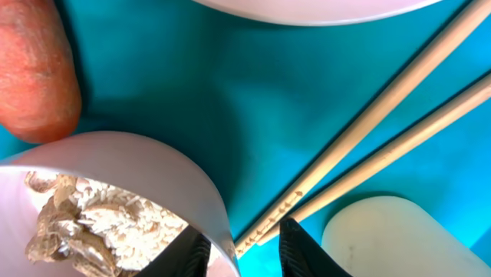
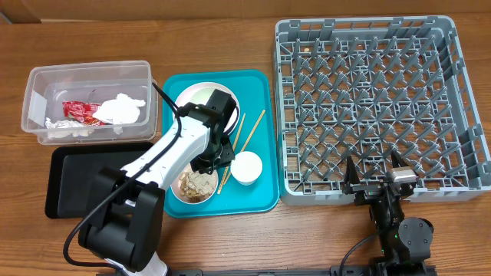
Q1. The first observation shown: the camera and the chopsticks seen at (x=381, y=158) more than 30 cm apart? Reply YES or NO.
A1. NO.

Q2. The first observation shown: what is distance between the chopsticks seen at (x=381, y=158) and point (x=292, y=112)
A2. About 5 cm.

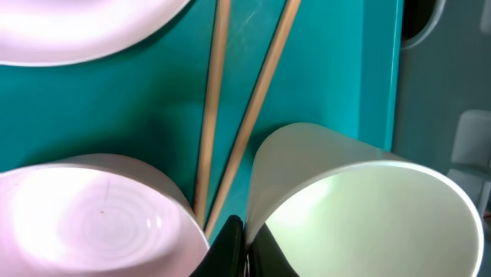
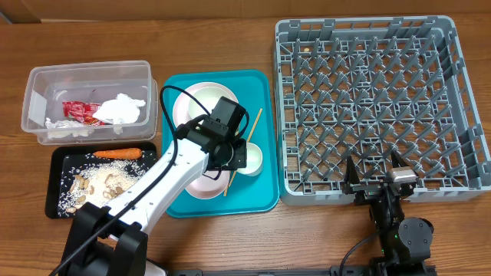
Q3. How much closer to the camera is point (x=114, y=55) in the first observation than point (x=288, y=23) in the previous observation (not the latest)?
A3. 4 cm.

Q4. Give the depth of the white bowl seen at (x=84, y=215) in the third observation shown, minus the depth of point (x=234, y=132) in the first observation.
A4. 3 cm.

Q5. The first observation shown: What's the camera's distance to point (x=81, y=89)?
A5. About 10 cm.

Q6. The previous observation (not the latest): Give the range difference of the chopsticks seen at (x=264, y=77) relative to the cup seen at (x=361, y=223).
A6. About 2 cm.

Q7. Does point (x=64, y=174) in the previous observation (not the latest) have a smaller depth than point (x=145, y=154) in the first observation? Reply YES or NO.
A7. NO.

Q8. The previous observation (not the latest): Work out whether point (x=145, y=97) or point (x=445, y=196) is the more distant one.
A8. Point (x=145, y=97).

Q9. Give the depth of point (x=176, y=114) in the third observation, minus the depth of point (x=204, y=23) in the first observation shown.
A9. 5 cm.

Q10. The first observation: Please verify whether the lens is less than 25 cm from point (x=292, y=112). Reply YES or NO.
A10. YES.

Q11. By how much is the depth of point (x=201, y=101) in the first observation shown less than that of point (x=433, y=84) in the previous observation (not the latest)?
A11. 3 cm.

